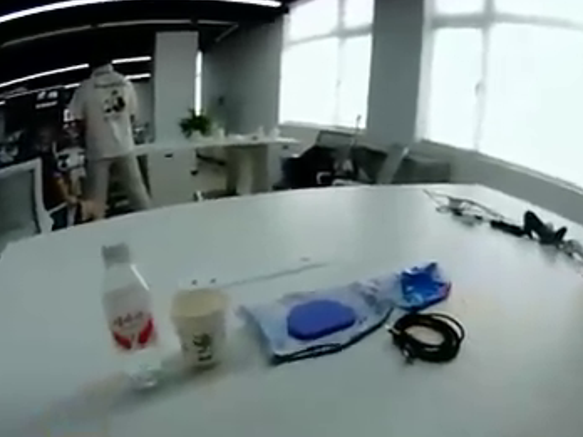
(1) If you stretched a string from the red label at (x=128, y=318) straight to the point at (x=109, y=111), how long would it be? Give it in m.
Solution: I get 2.478 m.
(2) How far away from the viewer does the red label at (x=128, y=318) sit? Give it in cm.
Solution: The red label at (x=128, y=318) sits about 32.4 cm away.
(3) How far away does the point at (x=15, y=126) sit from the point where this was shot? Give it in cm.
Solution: Its depth is about 240.8 cm.
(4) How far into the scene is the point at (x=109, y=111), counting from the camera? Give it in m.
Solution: The camera is 2.305 m from the point at (x=109, y=111).
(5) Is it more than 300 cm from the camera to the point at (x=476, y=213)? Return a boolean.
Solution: False
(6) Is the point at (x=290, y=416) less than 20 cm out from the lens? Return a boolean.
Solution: False
